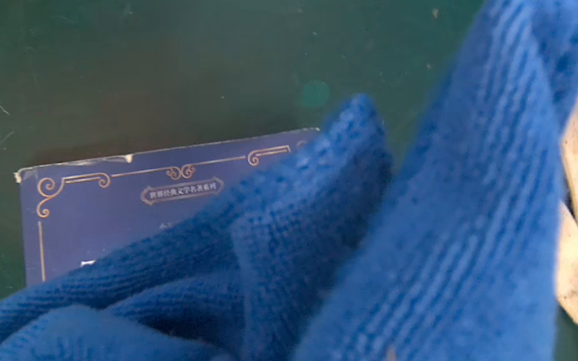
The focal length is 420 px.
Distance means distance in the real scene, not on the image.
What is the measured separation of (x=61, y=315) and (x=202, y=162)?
146 mm

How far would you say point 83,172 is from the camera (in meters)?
0.204

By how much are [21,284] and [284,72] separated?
176 mm

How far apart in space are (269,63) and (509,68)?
0.639 feet

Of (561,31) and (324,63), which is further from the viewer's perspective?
(324,63)

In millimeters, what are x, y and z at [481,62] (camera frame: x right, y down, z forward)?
(29, -16, 71)

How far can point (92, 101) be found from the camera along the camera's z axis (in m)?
0.219

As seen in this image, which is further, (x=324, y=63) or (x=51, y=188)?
(x=324, y=63)

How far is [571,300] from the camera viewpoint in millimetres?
257

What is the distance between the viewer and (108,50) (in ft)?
0.752

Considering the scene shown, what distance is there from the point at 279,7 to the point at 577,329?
24.5cm

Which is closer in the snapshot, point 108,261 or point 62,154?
point 108,261

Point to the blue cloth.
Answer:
(354,341)

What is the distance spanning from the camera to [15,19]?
0.720ft

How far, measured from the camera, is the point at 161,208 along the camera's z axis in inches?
8.23

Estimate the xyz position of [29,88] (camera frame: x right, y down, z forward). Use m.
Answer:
(-0.137, -0.045, 0.212)

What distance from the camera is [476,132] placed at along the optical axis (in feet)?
0.226

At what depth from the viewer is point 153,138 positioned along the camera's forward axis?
0.731 ft
